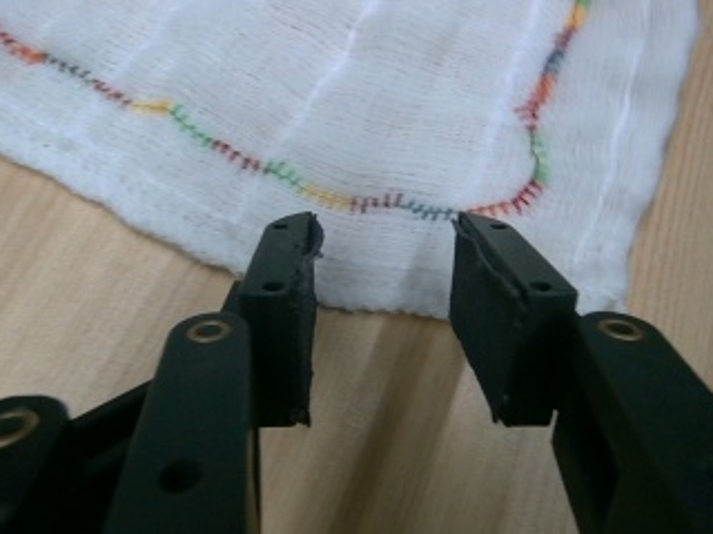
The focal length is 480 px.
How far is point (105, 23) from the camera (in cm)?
13.5
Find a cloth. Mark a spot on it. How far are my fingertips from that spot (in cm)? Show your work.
Where the fingertips would meet: at (396, 294), depth ≈ 11.2 cm
Cloth: at (221, 114), depth ≈ 12.7 cm
Forward = object depth − fingertip depth = 12.7 − 11.2 = 1.5 cm
Right of the fingertips ≈ -4.4 cm
Down from the fingertips ≈ -4.7 cm
Total distance = √(forward² + right² + down²) = √(1.5² + (-4.4)² + (-4.7)²) = 6.6 cm
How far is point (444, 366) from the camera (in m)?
0.109
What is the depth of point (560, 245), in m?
0.120
